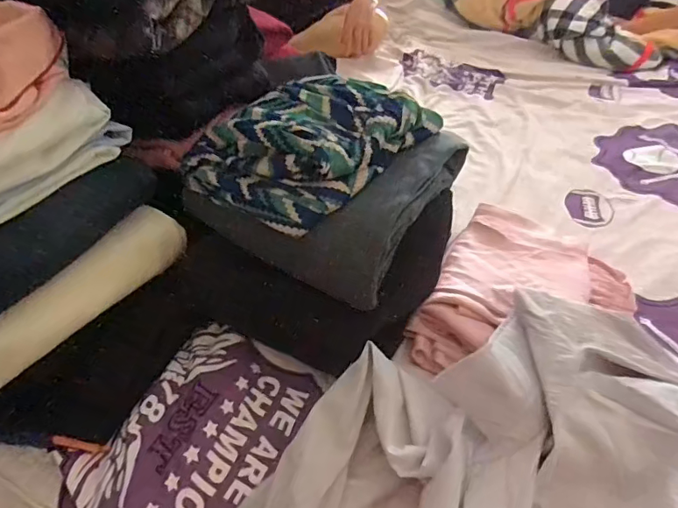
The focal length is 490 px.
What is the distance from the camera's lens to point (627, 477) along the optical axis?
416mm

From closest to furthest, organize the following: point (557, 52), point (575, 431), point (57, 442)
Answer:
point (575, 431), point (57, 442), point (557, 52)

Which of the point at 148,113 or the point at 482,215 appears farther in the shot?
the point at 482,215

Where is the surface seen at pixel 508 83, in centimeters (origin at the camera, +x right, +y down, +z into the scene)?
(42.4, -42.6, 118.3)

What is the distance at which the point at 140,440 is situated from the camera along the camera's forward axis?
493mm

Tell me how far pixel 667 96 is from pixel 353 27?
773 millimetres

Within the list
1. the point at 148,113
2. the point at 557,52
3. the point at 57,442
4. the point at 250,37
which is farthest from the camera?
the point at 557,52

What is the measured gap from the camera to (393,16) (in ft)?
4.81

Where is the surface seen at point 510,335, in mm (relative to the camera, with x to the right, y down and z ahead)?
(181, 85, 514)

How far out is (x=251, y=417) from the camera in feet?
1.71

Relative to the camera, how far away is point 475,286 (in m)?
0.58

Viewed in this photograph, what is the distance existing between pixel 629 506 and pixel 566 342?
14.1 centimetres

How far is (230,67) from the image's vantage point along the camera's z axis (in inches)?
23.74

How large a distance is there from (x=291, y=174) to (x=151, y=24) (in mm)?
203

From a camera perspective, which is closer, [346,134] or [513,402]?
[513,402]

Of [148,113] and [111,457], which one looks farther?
[148,113]

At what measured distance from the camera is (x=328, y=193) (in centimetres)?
49.2

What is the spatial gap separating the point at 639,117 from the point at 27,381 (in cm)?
119.5

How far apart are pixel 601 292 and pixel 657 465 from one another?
0.23m

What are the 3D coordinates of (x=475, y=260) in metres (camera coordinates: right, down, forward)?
(0.174, 0.008, 0.619)

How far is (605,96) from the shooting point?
3.712 feet

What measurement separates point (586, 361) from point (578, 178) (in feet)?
1.71

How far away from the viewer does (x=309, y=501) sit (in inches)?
16.80
